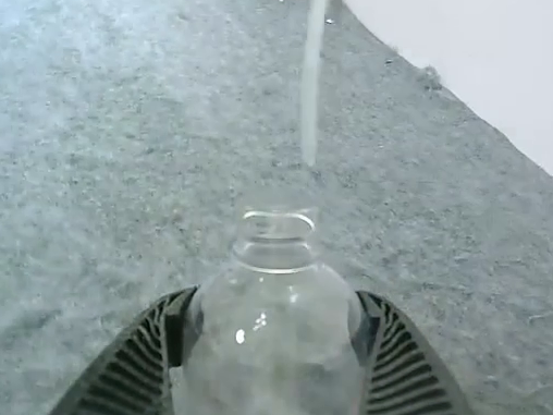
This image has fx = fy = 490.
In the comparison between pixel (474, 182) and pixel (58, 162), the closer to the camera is pixel (58, 162).
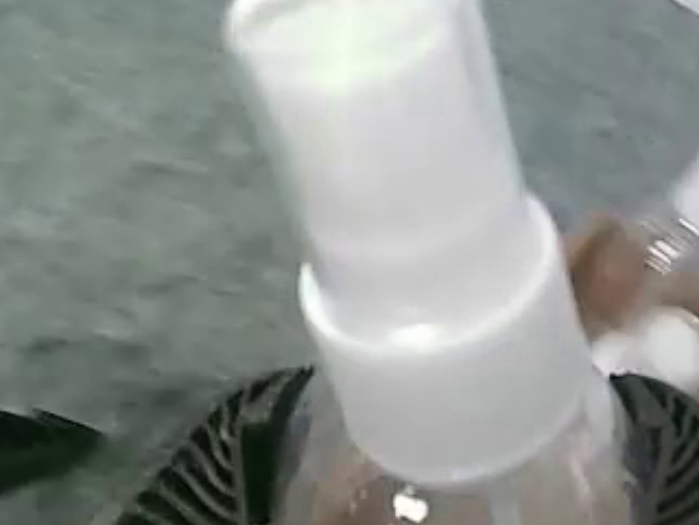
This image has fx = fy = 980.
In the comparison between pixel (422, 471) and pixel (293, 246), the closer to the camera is pixel (422, 471).
